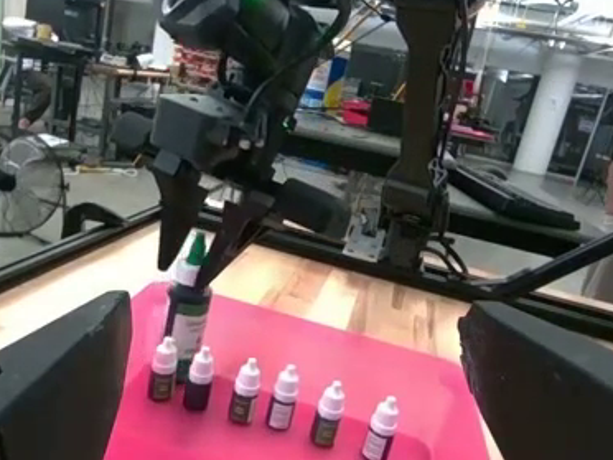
the green-capped food coloring bottle located at <191, 300> range from camera: 16 in
the point at <259, 124> range from camera: 14 in
the point at <244, 40> range from camera: 13 in
the point at <60, 4> range from camera: 136 in
the point at <516, 277> range from camera: 35 in
